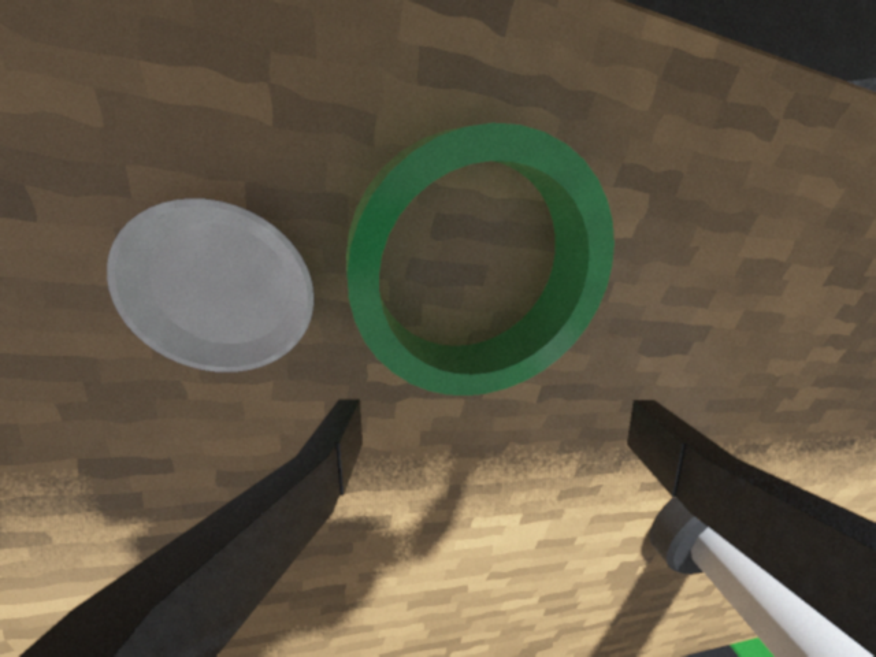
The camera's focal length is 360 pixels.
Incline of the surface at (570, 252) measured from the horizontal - 90°
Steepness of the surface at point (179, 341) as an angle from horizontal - 43°
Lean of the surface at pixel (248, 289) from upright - 90°
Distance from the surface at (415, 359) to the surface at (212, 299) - 7.5 cm
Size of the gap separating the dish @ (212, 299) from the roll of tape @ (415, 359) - 1.2 cm
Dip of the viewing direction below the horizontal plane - 61°
